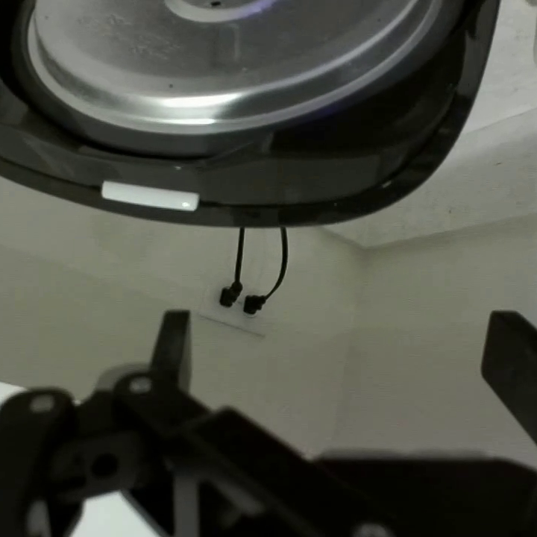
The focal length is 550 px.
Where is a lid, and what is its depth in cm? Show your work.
Position in the image: (165, 66)
Edge pixels: (33, 67), (392, 67)
Span in the image = 392 - 33 = 359 px
Real span ≈ 15.0 cm
Distance = focal length × real span / span in the image = 550 × 15.0 / 359 = 23.0 cm
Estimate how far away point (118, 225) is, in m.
0.72
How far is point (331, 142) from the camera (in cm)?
19.1
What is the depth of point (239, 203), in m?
0.21
